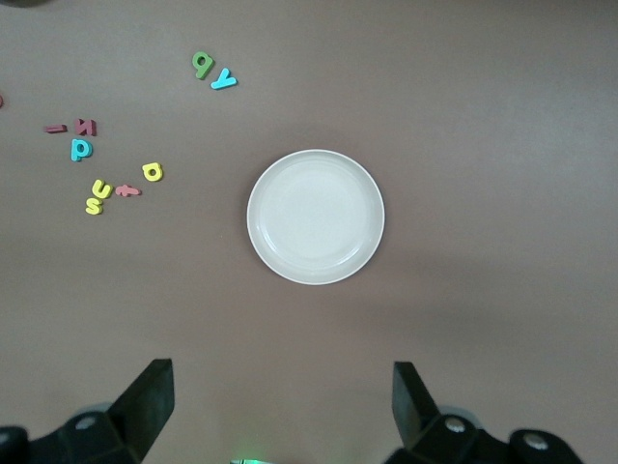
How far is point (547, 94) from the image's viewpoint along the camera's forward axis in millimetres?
527

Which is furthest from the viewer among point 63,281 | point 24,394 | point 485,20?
point 24,394

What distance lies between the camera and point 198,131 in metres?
0.537

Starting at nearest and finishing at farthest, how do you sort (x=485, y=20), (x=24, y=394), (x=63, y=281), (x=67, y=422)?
(x=67, y=422) → (x=485, y=20) → (x=63, y=281) → (x=24, y=394)

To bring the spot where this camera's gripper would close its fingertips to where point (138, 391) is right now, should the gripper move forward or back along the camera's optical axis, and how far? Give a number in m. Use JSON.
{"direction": "back", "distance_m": 0.040}

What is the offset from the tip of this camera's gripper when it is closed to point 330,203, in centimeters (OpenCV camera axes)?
(3.9, -10.4, 39.0)

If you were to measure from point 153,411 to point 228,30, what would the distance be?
51.0 centimetres

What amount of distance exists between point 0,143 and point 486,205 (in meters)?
0.723

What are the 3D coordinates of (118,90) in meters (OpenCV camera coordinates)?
(-0.273, -0.202, 0.524)

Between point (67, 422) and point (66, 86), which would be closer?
point (67, 422)

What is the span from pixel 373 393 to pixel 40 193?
24.21 inches

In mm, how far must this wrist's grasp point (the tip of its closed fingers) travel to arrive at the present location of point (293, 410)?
535

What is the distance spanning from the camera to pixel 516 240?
572mm

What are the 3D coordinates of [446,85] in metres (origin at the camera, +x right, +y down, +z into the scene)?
(0.191, -0.209, 0.524)

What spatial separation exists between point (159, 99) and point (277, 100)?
167 millimetres

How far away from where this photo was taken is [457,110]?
53.2cm

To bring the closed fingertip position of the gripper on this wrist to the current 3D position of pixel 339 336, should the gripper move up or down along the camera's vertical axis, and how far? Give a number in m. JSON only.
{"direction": "down", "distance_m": 0.108}

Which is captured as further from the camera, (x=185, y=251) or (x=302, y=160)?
(x=185, y=251)

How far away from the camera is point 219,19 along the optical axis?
0.504 meters

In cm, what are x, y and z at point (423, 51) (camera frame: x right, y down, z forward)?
(15.5, -25.2, 51.4)

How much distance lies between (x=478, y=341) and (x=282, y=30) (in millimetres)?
560

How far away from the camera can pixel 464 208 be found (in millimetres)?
562

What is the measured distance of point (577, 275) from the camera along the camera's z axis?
585 mm

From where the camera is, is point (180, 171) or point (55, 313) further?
point (55, 313)

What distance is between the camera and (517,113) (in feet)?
1.749

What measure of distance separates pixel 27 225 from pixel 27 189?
0.182 ft

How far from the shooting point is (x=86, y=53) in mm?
513
